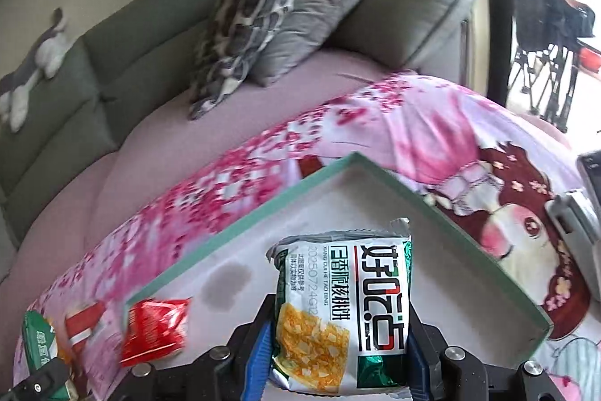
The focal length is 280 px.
If the photo were rotated 180 degrees, would the green packet at (342,285) be to the left or right of the red packet at (156,334)? Answer in JSON.
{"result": "left"}

If the red packet at (156,334) and the green packet at (342,285) swapped places, would the red packet at (156,334) look smaller to the camera afterward? Answer in JSON.
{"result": "no"}

If the green packet at (342,285) is going to bump into the red packet at (156,334) by moving sideways, it has to move which way in the picture, left or right? Answer in JSON.
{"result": "left"}

If a grayscale depth render shows close things white and distant things black, which would be whiter, the green packet at (342,285) or the red packet at (156,334)? Answer in JSON.
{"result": "the green packet"}

